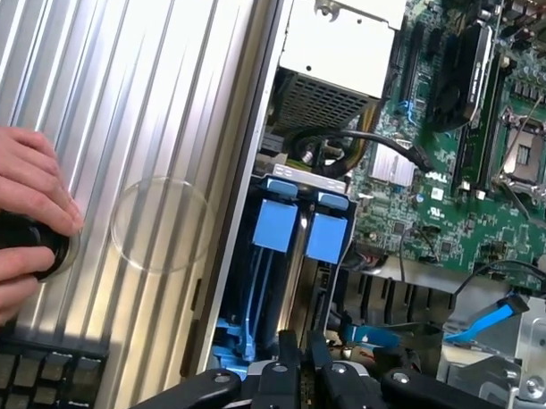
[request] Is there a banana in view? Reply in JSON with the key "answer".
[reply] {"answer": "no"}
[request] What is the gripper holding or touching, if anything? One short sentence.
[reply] The gripper doesn't appear to be holding anything.
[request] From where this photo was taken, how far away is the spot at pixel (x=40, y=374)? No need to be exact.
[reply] About 29 centimeters
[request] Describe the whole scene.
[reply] An open computer case fills the right side, showing a green circuit board, a metal box with a vented grille, cables and blue plastic parts. On the left, a person's hands hold a dark object over a ridged metallic surface, where a clear round object lies. Black gripper parts reach in from the bottom edge.
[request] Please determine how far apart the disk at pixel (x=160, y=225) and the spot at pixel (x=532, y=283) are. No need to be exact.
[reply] About 41 centimeters
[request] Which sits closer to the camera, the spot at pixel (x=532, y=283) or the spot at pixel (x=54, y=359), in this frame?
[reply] The spot at pixel (x=54, y=359)
